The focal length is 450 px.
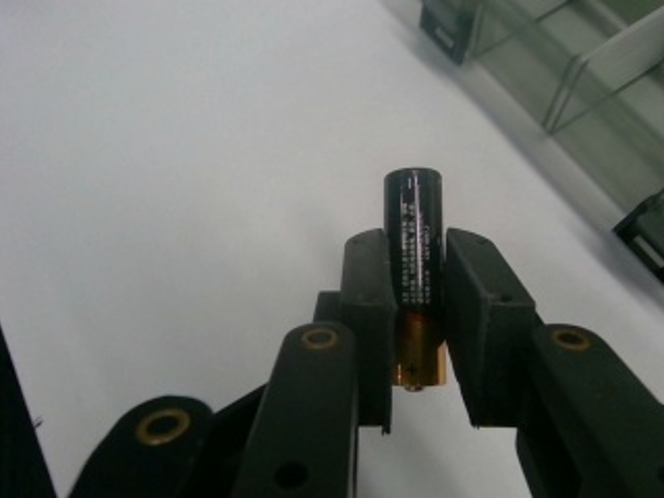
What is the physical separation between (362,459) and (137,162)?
0.494ft

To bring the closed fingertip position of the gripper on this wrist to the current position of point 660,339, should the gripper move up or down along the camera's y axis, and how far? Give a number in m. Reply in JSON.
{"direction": "down", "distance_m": 0.024}

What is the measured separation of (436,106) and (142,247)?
13.3 centimetres

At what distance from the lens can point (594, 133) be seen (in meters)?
0.14

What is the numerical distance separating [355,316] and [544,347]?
30 millimetres

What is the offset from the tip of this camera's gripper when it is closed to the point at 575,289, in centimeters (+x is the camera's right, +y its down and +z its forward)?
(6.7, 0.8, 4.1)

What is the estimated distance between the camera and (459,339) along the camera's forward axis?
85 mm

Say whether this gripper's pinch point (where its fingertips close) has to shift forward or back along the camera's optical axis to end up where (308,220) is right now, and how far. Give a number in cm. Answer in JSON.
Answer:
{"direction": "forward", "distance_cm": 6.7}

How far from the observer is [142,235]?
18.8cm

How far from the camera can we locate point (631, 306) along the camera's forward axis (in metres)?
0.15

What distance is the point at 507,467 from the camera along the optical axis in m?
0.14

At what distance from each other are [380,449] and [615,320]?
0.298ft

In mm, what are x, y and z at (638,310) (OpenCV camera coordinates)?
(106, 21, 146)

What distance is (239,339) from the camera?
16.7 cm

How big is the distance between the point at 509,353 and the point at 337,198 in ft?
0.38

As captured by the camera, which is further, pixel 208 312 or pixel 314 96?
pixel 314 96

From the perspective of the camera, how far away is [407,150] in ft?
0.60

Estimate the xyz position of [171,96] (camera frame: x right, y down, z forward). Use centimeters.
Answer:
(-7.2, -6.9, 21.1)

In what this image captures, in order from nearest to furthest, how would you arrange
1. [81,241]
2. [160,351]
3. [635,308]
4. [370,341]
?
1. [370,341]
2. [635,308]
3. [160,351]
4. [81,241]

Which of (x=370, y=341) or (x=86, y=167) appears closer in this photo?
(x=370, y=341)

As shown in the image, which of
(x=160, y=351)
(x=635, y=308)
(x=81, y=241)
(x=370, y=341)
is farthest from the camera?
(x=81, y=241)

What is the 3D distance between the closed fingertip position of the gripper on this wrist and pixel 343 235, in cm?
6.6

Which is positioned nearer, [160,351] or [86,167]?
[160,351]

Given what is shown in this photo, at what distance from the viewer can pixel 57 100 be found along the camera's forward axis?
0.22 m

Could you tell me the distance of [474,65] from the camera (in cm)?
18.9

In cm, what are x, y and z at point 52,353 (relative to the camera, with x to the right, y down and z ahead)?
(-10.4, 3.9, 17.8)

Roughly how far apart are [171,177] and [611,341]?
180 mm
